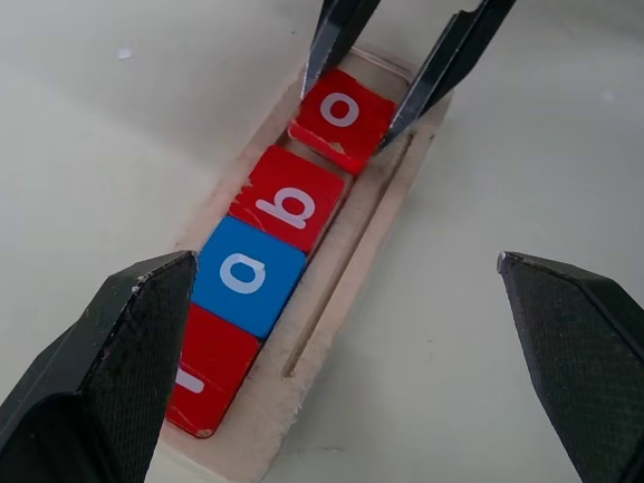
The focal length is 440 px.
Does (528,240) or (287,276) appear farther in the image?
(528,240)

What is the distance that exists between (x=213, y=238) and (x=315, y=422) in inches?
2.51

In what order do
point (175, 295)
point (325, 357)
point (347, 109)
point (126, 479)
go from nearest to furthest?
point (126, 479)
point (175, 295)
point (325, 357)
point (347, 109)

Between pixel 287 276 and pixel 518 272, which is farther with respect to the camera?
pixel 287 276

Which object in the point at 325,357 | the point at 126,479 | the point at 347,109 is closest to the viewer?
the point at 126,479

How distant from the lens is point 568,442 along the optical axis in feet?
0.255

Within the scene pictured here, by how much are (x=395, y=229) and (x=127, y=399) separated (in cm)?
11.1

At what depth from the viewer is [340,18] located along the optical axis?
0.154 metres

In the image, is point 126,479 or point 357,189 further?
point 357,189

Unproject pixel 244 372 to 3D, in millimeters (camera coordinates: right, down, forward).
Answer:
(-22, 37, 125)

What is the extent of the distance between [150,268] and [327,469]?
0.082m

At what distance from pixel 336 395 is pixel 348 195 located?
6.6 cm

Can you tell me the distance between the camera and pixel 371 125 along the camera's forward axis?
0.158 meters

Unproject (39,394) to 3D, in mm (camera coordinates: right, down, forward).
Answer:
(-36, 20, 55)

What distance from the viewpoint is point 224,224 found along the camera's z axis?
141 mm

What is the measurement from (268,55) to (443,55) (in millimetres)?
70

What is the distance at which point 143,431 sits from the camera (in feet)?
0.235

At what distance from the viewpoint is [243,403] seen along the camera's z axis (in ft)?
0.411

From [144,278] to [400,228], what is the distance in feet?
0.336

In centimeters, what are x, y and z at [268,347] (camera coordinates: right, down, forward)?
(-1.6, 3.2, 13.2)

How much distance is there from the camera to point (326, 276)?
0.469 ft

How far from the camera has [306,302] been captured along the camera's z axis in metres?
0.139

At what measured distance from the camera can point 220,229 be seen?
0.458 feet
